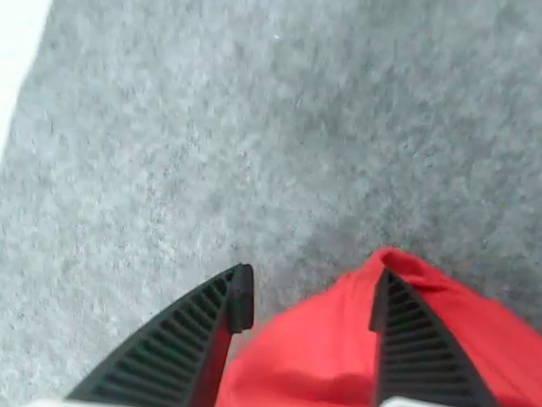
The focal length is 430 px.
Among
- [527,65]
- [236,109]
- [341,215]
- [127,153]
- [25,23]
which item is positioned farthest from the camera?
[25,23]

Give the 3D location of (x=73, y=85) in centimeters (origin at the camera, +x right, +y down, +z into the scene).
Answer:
(-12.2, -7.3, 26.8)

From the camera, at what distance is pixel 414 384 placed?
84 mm

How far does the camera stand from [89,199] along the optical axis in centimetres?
26.1

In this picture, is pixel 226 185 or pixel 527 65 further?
pixel 226 185

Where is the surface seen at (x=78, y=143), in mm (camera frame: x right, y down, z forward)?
(-117, -37, 265)

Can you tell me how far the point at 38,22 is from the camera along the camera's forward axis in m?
0.276

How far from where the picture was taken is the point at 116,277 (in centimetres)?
25.0

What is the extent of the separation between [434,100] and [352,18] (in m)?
0.052

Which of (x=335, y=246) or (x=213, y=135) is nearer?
(x=335, y=246)

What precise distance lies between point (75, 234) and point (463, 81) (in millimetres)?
230

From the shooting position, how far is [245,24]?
8.25 inches

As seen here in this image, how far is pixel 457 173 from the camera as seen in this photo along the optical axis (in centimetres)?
16.4

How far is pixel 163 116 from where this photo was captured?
0.768 feet

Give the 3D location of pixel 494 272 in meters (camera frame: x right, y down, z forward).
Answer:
(0.083, 0.026, 0.157)

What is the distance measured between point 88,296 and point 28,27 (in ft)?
0.568

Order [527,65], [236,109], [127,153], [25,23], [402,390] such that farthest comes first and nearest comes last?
[25,23] → [127,153] → [236,109] → [527,65] → [402,390]

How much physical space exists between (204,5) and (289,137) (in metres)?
0.086

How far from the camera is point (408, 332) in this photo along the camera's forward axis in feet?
0.333

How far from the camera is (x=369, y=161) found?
0.181 metres

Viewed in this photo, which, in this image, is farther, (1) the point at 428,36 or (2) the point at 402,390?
(1) the point at 428,36

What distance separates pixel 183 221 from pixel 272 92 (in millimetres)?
81

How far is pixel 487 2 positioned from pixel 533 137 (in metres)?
0.054
